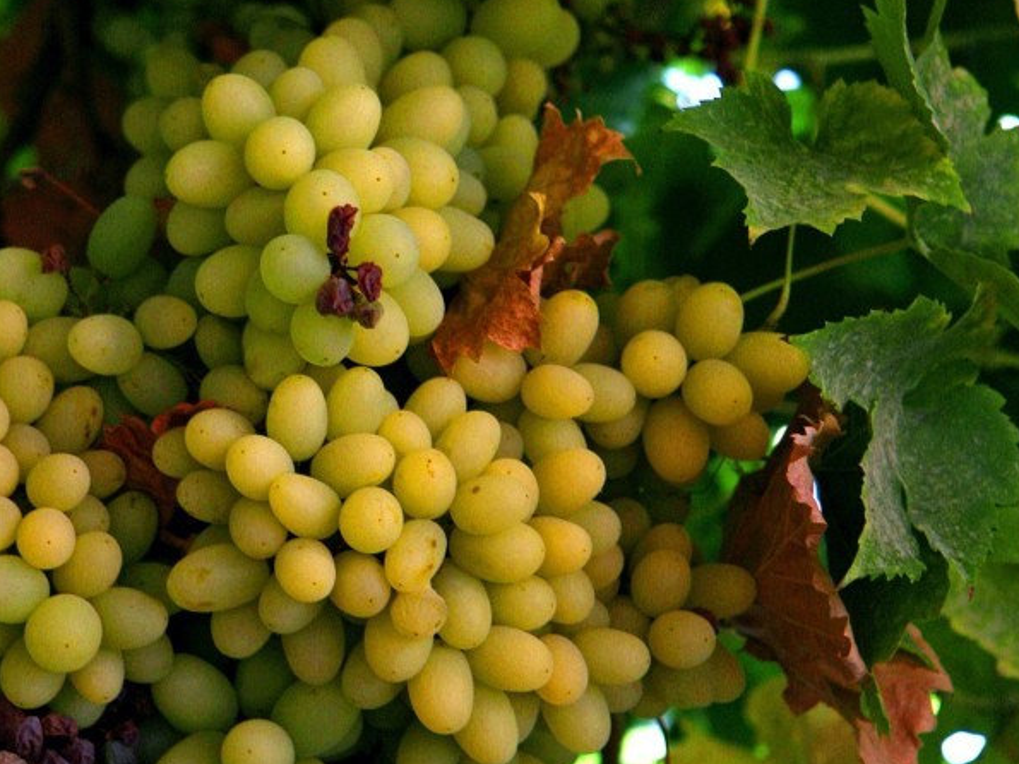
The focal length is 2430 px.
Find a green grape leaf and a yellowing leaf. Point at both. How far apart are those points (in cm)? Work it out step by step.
Green grape leaf: pixel (975, 167), depth: about 57.8 cm
Yellowing leaf: pixel (531, 245), depth: about 54.3 cm
Offset in the image plane: about 11.1 cm
Depth offset = 57.8 - 54.3 = 3.5 cm
Total distance = sqrt(offset in the image plane^2 + depth offset^2) = sqrt(11.1^2 + 3.5^2) = 11.6 cm
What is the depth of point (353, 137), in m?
0.55
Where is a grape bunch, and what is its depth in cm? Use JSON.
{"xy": [261, 526], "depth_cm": 52.8}
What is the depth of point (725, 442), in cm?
55.7
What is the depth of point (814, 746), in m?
0.70
